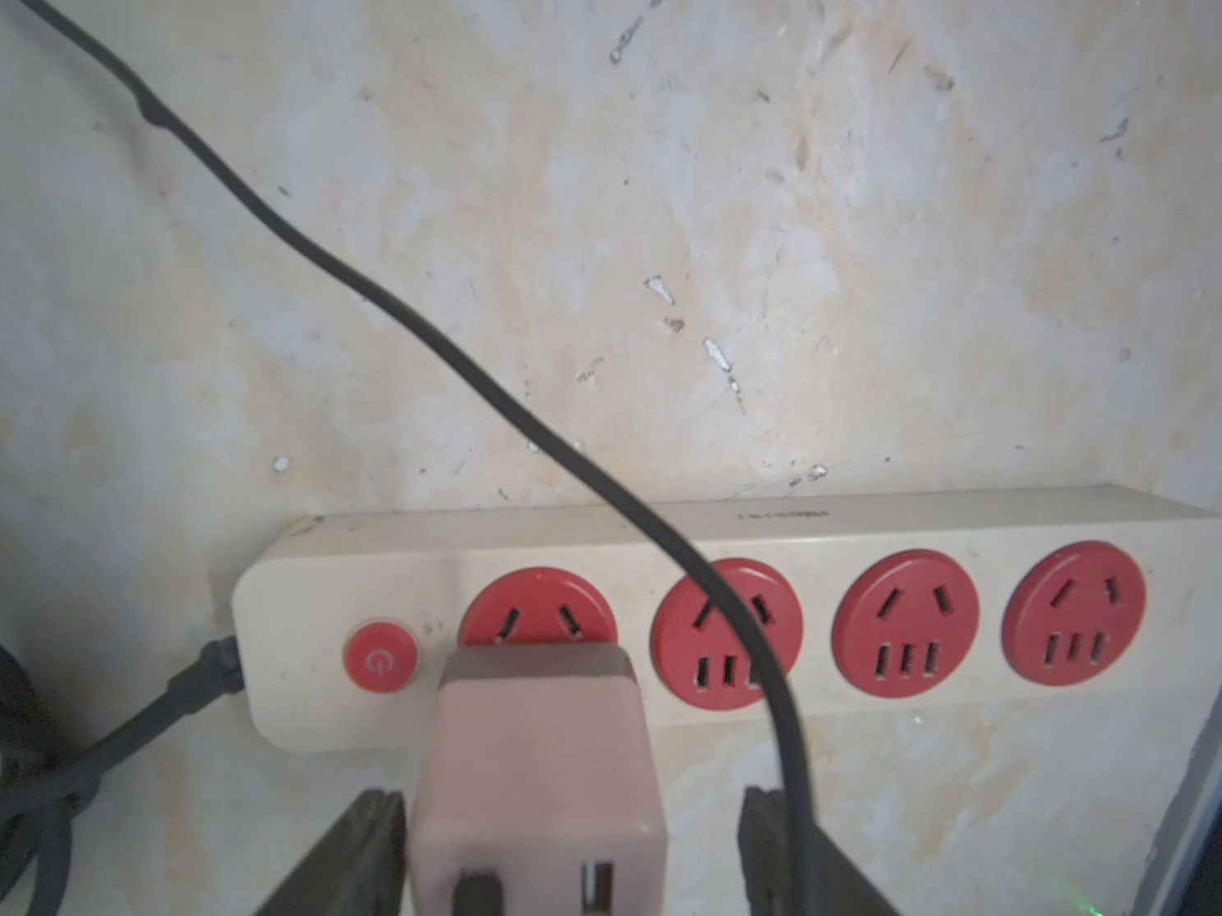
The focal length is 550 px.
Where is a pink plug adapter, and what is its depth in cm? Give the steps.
Position in the image: (535, 807)
Edge pixels: (416, 798), (658, 790)
Span in the image = sqrt((658 - 416)**2 + (798 - 790)**2) = 242 px
True span ~ 3.6 cm
Depth = focal length * true span / span in the image = 550 * 3.6 / 242 = 8.2 cm
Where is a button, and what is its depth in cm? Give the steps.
Position in the image: (383, 650)
Edge pixels: (343, 657), (418, 657)
Span in the image = 418 - 343 = 75 px
True span ~ 1.6 cm
Depth = focal length * true span / span in the image = 550 * 1.6 / 75 = 11.7 cm
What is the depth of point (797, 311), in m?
0.139
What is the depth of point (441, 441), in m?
0.138
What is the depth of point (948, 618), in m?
0.133
